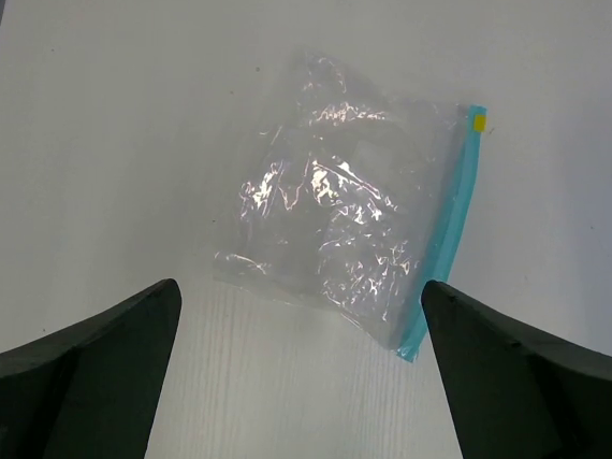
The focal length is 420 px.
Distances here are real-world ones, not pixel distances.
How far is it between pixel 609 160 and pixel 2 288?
1.827 feet

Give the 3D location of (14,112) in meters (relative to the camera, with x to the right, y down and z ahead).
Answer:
(-0.271, -0.109, 0.390)

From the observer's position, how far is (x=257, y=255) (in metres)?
0.37

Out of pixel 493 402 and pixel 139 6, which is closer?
pixel 493 402

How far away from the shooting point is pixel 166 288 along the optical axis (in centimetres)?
14.0

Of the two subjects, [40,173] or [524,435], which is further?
[40,173]

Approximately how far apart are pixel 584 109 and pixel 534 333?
375 mm

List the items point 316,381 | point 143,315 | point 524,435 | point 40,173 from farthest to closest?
point 40,173
point 316,381
point 143,315
point 524,435

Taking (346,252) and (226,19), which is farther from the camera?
(226,19)

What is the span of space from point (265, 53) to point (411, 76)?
138 mm

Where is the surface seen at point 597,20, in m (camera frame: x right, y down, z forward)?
(0.277, -0.198, 0.395)

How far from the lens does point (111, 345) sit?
97mm

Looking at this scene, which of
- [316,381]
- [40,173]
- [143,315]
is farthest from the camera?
[40,173]

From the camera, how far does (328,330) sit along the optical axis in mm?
359

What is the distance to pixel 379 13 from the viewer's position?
399mm

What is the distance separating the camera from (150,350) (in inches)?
4.77

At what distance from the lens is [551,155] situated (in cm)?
37.8

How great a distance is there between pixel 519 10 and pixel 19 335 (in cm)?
54.5

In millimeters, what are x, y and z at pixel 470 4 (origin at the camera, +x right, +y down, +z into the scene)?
(157, -214, 399)

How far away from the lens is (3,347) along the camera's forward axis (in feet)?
1.18

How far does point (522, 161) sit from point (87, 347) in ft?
1.27

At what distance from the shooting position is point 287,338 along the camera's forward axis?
0.36 metres

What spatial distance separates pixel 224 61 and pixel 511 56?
0.882ft
